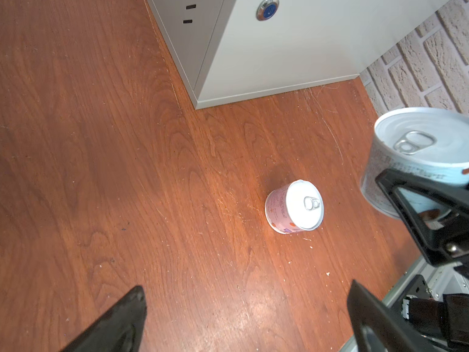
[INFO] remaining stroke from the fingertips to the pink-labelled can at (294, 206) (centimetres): 19.6
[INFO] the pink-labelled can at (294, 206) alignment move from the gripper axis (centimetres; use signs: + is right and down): 7.4, 8.9
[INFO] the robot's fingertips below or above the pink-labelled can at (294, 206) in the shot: below
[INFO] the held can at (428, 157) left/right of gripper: right
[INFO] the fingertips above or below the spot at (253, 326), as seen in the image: above
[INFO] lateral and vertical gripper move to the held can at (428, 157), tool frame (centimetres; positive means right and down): 13.0, -3.4
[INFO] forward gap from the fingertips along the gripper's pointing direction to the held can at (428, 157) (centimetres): 7.3
